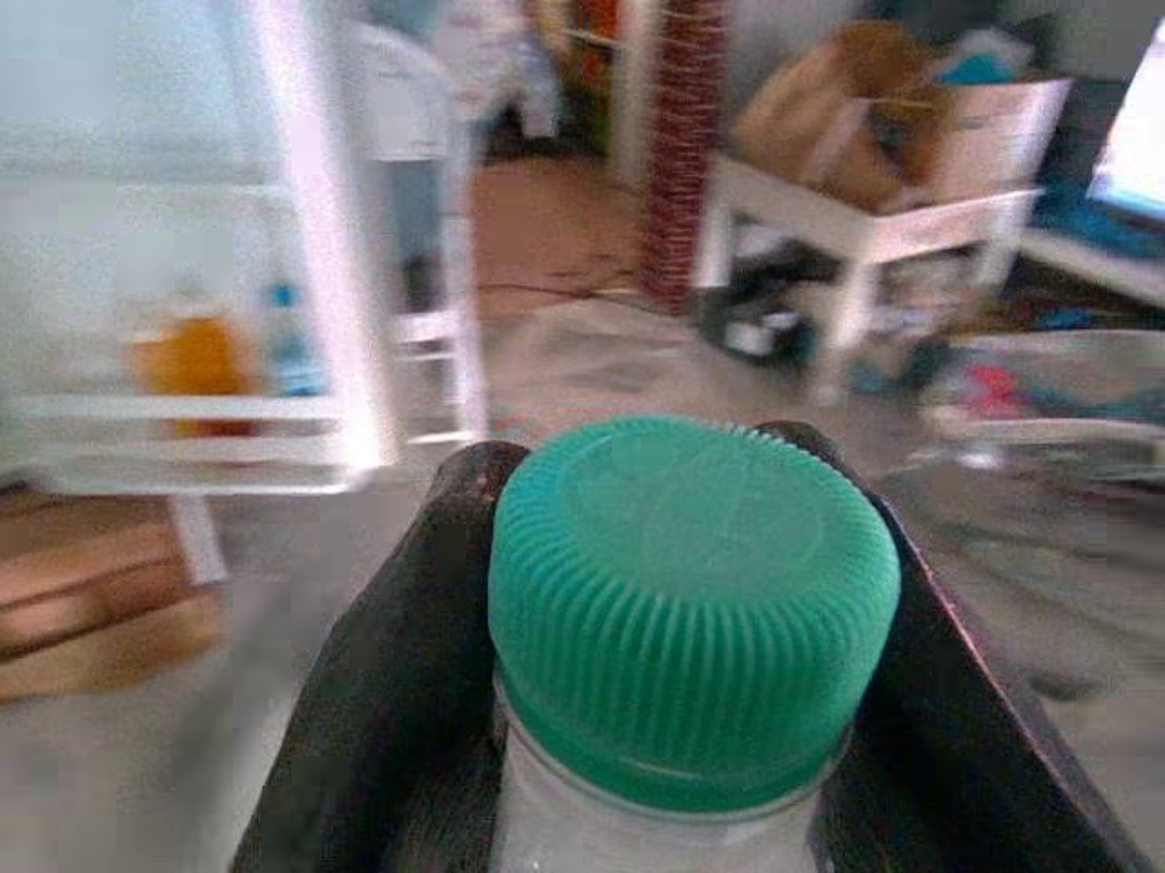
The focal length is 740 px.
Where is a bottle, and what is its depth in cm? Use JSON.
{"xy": [297, 373], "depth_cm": 76.1}
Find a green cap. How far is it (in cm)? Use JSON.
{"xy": [694, 577], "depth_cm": 5.8}
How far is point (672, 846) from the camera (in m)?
0.061
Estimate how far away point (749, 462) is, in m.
0.069
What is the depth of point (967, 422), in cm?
110.2
